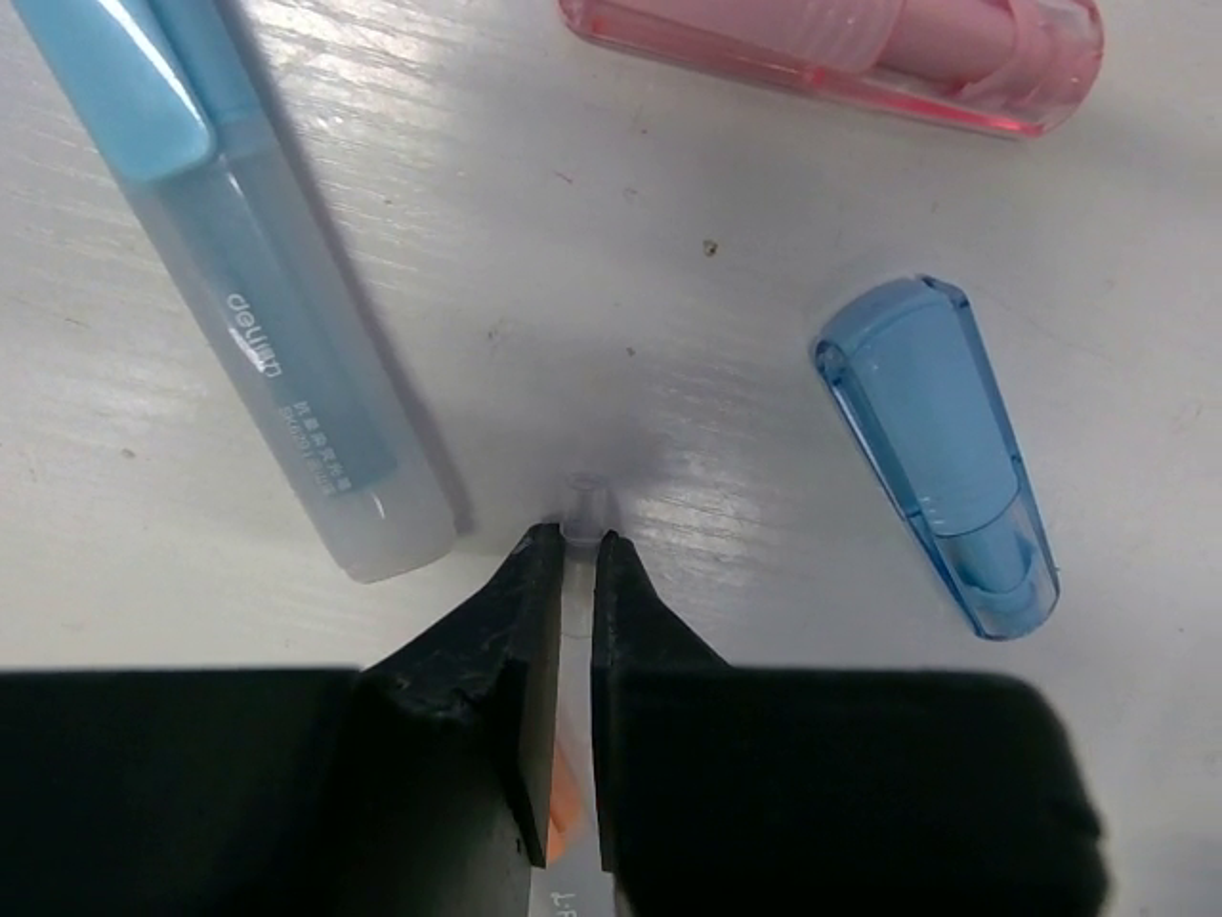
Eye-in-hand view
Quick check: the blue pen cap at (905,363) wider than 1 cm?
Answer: yes
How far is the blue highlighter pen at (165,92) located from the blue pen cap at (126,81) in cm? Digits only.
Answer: 0.5
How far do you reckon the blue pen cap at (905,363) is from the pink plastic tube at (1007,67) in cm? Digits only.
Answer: 4.7
